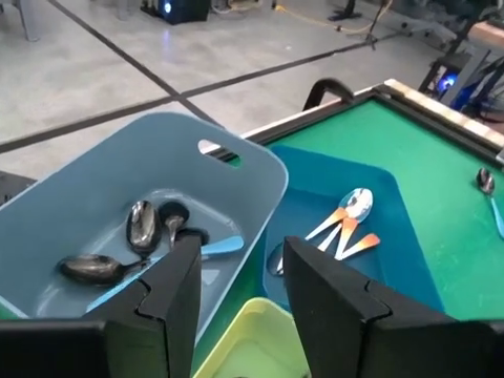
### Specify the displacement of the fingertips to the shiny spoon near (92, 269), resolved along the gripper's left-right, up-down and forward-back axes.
130mm left, 135mm down and 198mm forward

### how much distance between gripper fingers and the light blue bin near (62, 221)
268mm

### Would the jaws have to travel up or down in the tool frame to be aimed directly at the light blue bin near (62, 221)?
down

